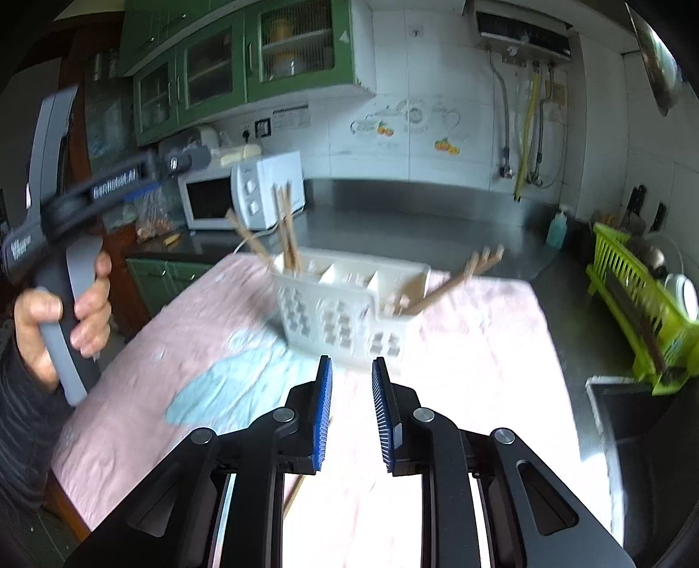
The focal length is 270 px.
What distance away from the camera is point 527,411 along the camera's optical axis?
0.907 ft

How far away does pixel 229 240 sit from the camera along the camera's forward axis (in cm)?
85.2

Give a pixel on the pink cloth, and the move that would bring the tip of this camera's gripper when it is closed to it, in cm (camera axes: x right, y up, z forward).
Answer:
(197,341), offset (-27.1, -4.1, 29.3)

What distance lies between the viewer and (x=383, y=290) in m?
0.345

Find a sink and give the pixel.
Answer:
(629, 419)

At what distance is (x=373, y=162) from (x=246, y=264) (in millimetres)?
671

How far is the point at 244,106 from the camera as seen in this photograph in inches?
28.84

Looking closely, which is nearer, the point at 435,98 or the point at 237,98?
the point at 237,98

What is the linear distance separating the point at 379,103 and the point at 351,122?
0.140 metres

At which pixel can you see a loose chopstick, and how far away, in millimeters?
(297, 490), 228 millimeters

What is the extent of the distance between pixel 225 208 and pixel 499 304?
911 mm

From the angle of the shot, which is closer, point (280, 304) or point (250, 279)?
point (280, 304)

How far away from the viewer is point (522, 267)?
627 millimetres

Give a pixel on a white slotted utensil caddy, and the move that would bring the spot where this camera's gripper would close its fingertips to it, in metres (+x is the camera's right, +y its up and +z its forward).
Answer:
[345,310], offset (-0.004, 0.022, 0.179)

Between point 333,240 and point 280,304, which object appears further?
point 333,240

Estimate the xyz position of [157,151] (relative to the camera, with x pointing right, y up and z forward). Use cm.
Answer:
(-100.7, 76.6, 99.1)

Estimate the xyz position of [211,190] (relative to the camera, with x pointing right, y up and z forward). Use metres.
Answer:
(-0.505, 0.394, 0.847)

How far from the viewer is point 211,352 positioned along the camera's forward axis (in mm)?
401

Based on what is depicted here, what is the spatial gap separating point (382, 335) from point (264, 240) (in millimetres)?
616

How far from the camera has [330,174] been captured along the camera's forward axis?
1.058 meters

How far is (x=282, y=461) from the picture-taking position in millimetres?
61
